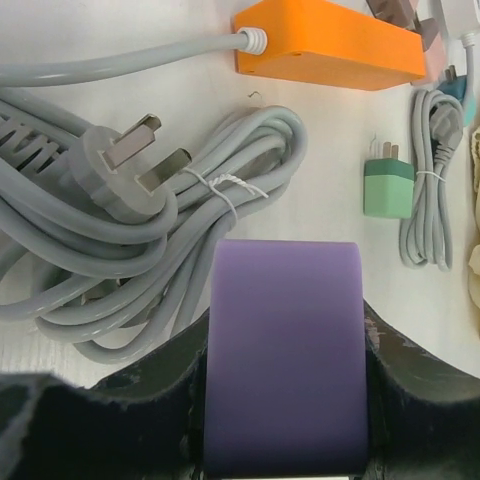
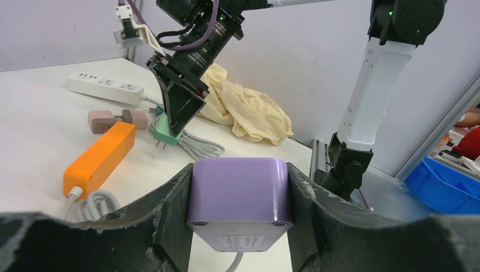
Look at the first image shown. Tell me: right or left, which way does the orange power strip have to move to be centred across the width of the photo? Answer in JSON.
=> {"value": "left"}
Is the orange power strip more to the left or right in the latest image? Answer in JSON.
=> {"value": "left"}
